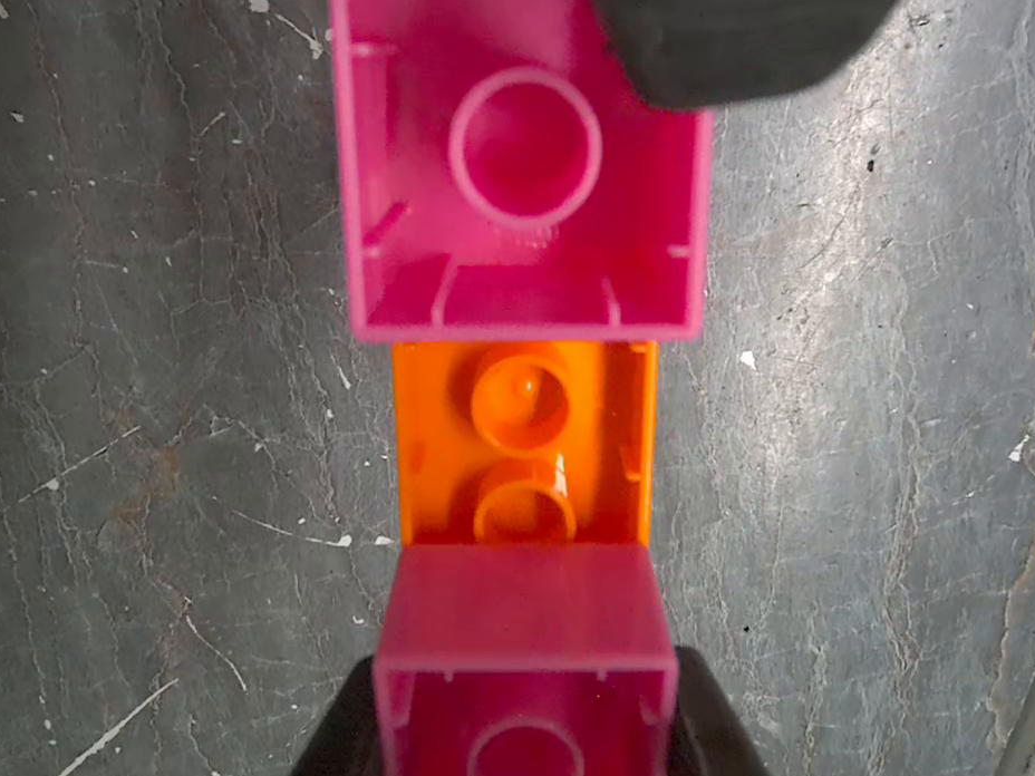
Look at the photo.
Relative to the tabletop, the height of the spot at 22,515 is 0.0 cm.
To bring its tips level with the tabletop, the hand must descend 13.3 cm.
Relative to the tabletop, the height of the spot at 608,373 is 12.8 cm.
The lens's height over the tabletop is 21.1 cm.
